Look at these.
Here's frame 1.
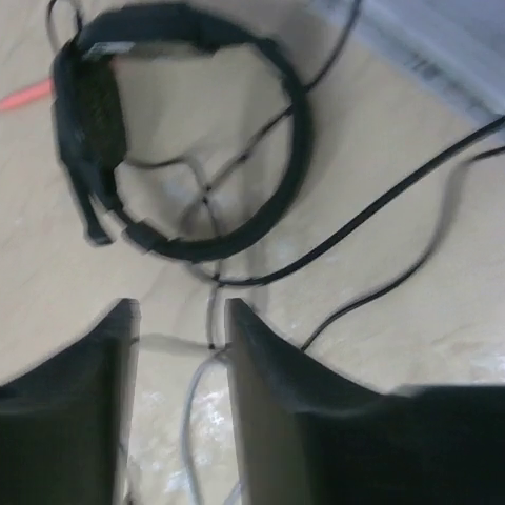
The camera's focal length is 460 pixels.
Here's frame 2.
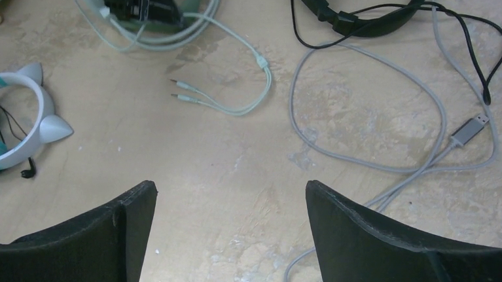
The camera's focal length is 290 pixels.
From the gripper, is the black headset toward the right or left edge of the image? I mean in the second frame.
right
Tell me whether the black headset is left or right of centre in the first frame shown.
left
